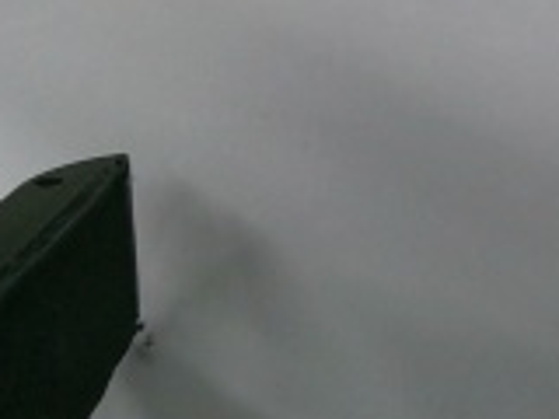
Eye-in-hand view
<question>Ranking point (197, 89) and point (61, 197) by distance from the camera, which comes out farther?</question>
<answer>point (197, 89)</answer>
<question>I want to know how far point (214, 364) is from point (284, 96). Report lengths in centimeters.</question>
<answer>4.8 centimeters</answer>
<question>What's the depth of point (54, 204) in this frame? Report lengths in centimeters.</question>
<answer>8.6 centimeters</answer>
